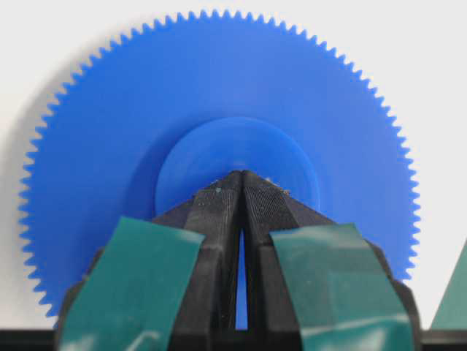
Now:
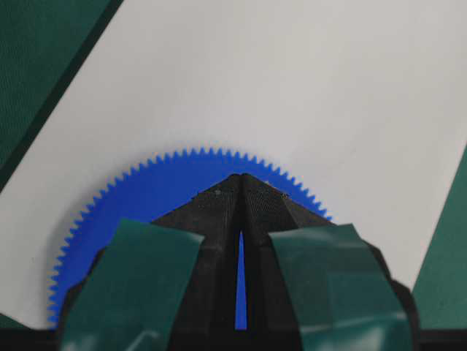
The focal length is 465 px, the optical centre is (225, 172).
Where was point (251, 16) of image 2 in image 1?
out of view
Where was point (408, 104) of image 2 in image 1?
out of view
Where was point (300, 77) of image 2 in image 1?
out of view
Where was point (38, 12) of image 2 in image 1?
out of view
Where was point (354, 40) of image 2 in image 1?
out of view
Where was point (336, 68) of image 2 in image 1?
out of view
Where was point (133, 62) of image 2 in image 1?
out of view
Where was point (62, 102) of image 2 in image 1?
out of view
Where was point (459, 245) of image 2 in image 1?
out of view
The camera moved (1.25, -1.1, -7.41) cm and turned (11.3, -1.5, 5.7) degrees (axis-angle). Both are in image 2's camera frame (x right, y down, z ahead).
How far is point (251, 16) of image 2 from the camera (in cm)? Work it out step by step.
Match in image 1: out of view, so can't triangulate
Estimated depth ≈ 28.1 cm
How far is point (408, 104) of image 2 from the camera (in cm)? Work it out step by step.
Match in image 1: out of view, so can't triangulate
Estimated depth ≈ 28.0 cm
